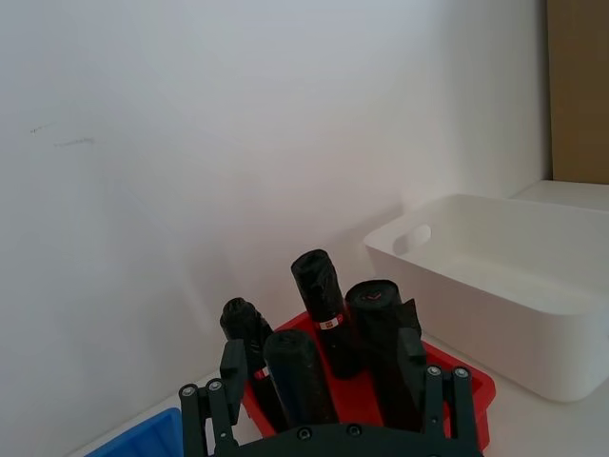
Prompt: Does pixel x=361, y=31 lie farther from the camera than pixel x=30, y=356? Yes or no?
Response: yes

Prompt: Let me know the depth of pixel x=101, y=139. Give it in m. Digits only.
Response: 0.424

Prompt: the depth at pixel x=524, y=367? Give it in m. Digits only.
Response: 0.353

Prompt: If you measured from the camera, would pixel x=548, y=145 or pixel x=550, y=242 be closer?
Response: pixel x=550, y=242

